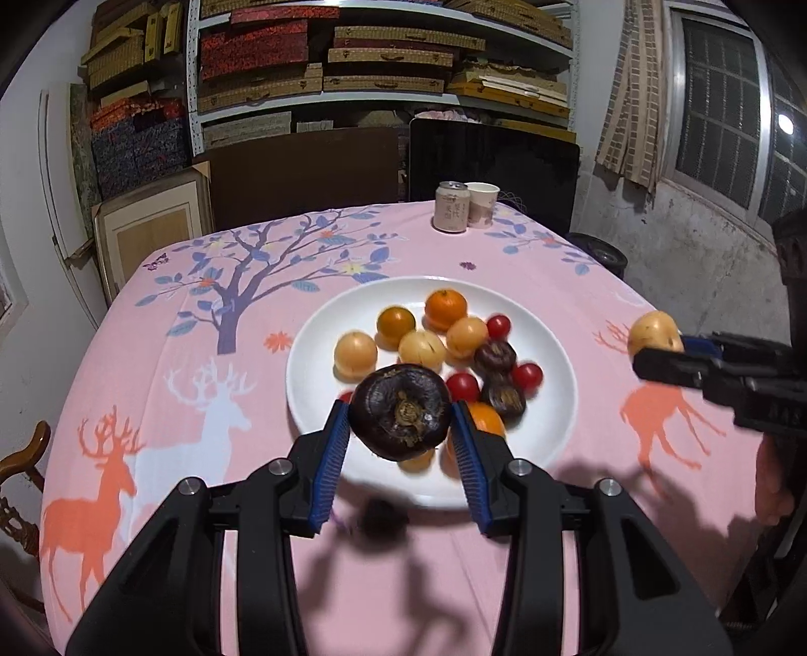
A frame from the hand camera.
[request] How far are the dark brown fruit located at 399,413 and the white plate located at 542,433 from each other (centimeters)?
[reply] 17.2 centimeters.
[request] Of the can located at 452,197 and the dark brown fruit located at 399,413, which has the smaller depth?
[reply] The dark brown fruit.
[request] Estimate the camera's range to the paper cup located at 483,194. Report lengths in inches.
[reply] 21.1 inches.
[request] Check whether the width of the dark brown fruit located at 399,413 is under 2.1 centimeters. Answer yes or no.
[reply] No.
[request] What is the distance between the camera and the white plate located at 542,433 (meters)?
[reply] 0.228 meters.
